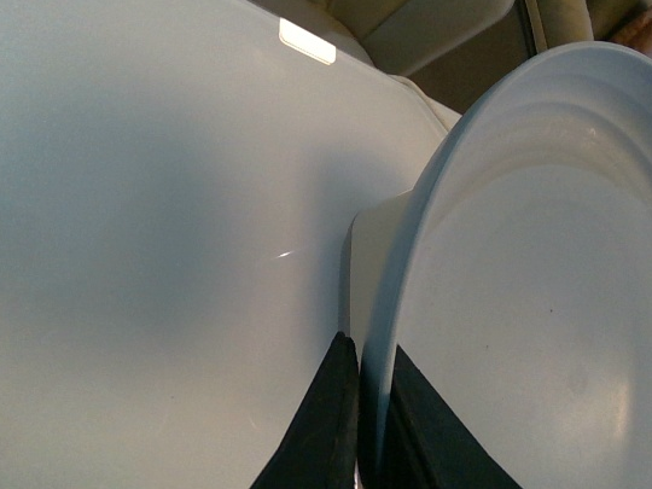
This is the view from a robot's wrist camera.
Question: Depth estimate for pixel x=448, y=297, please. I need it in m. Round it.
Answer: ~0.13 meters

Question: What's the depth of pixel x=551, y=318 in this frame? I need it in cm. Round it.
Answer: ~15 centimeters

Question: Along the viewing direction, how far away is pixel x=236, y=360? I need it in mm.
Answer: ~410 millimeters

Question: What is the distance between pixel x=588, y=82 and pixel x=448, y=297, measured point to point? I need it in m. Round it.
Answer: ~0.08 meters

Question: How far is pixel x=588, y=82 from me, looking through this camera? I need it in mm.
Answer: ~145 millimeters

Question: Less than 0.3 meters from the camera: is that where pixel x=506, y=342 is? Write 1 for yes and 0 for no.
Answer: 1

